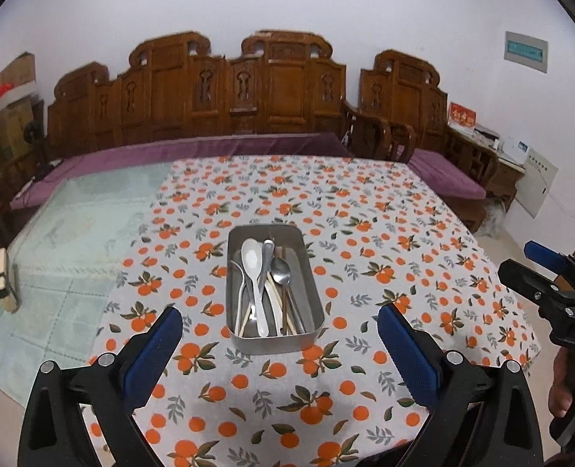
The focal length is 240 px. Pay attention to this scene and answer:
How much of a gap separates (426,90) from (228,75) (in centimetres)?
129.9

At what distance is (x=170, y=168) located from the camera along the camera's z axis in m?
0.70

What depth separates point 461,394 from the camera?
48 millimetres

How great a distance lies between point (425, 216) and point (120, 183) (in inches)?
35.69

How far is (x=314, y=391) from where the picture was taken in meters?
0.26

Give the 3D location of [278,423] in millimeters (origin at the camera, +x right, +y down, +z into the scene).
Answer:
(-8, 224, 224)

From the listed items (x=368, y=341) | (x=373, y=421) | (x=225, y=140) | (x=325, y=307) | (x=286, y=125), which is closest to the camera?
(x=373, y=421)

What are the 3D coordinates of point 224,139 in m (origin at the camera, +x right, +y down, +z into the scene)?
(-0.335, -0.512, 1.221)

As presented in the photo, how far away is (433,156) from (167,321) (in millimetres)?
1682

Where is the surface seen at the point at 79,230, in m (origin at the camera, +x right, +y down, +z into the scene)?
(-0.530, -0.011, 0.455)

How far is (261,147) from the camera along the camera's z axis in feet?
3.75

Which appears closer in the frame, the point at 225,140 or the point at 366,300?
the point at 366,300

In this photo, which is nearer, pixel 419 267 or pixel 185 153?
pixel 419 267

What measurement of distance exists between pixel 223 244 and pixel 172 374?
10.14 inches

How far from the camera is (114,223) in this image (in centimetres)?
48.3

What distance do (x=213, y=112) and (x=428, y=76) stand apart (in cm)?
146.2

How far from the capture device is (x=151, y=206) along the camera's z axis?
21.06 inches

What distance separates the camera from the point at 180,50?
1.01 meters

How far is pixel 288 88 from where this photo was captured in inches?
48.33

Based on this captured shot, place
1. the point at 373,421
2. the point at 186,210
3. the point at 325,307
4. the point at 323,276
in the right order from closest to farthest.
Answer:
the point at 373,421, the point at 325,307, the point at 323,276, the point at 186,210

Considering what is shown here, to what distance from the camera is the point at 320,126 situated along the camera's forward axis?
1343 millimetres

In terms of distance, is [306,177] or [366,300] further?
[306,177]

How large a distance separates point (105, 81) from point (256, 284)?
1665 millimetres
